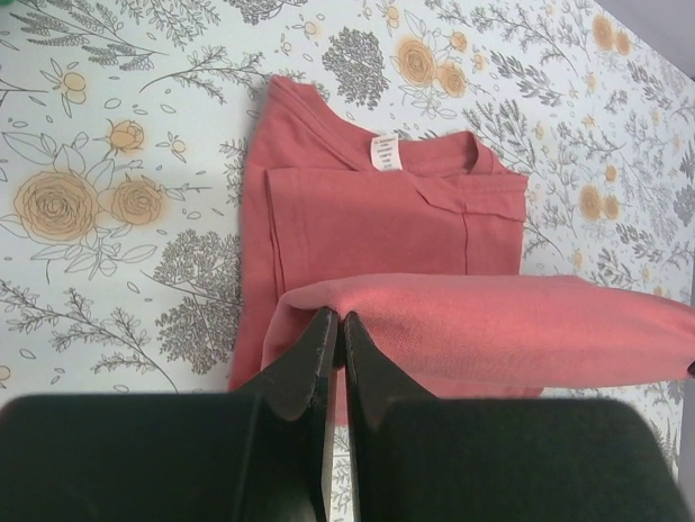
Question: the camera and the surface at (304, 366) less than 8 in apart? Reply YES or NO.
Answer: YES

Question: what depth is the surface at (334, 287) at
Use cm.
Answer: approx. 15.7 cm

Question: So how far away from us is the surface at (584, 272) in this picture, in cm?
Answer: approx. 47.8 cm

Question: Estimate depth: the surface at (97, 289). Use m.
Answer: approx. 0.249 m

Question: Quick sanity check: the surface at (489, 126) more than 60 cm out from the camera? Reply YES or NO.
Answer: NO

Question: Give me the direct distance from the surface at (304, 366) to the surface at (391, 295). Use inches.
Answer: approx. 2.9 in

